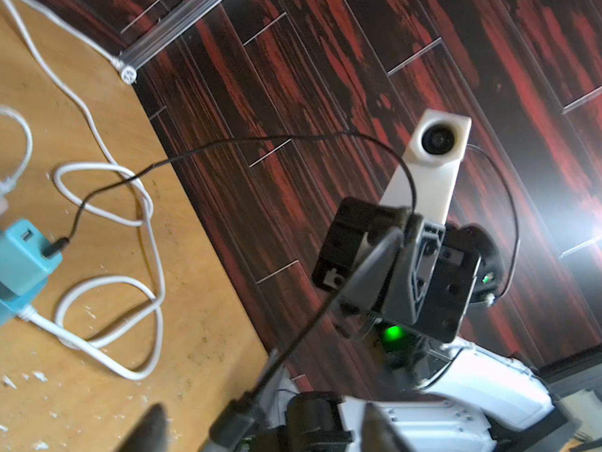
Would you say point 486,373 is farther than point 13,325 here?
Yes

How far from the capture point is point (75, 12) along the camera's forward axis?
57.1cm

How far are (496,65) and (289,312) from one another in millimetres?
639

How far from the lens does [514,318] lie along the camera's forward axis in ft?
2.417

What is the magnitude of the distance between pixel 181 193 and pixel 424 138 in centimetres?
56.4

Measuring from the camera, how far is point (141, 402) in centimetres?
33.1

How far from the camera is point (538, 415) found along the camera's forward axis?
44.3cm

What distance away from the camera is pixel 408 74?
28.83 inches

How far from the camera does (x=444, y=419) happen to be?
44.3 centimetres

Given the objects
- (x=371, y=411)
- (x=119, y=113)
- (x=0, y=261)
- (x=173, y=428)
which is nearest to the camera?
(x=371, y=411)

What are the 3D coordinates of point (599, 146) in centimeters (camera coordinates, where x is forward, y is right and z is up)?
(71.8, 56.1, 14.1)

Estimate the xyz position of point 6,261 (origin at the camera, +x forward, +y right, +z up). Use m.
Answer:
(0.202, -0.206, -0.023)

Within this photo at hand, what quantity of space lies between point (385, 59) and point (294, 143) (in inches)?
9.69

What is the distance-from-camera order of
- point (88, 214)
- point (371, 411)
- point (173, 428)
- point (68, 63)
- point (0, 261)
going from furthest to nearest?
1. point (68, 63)
2. point (88, 214)
3. point (173, 428)
4. point (0, 261)
5. point (371, 411)

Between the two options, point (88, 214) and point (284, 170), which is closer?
point (88, 214)

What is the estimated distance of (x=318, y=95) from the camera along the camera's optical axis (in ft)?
2.432

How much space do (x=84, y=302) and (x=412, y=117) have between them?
0.682 meters

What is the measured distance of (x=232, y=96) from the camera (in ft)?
2.456

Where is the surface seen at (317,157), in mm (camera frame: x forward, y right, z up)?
(745, 30, 141)

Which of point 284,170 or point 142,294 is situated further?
point 284,170

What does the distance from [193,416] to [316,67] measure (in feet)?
2.201

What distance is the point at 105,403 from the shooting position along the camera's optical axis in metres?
0.289

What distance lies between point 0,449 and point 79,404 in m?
0.068
